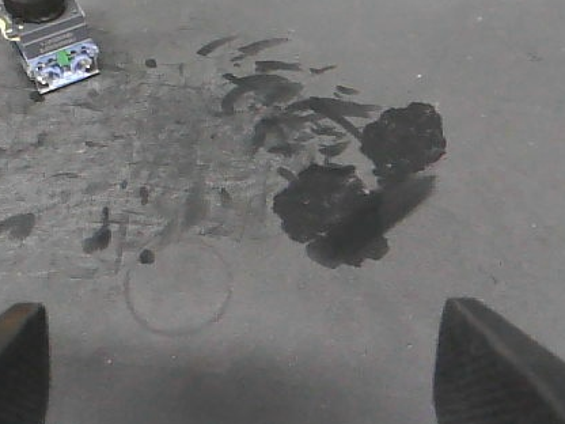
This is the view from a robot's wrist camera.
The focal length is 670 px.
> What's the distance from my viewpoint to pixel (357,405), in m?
0.257 meters
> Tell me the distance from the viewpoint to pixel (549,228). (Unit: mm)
305 millimeters
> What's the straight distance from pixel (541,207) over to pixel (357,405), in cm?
12.7 centimeters
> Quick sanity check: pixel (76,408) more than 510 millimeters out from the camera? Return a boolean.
False
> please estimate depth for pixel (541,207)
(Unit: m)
0.311 meters
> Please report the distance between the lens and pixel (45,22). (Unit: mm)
310 millimeters
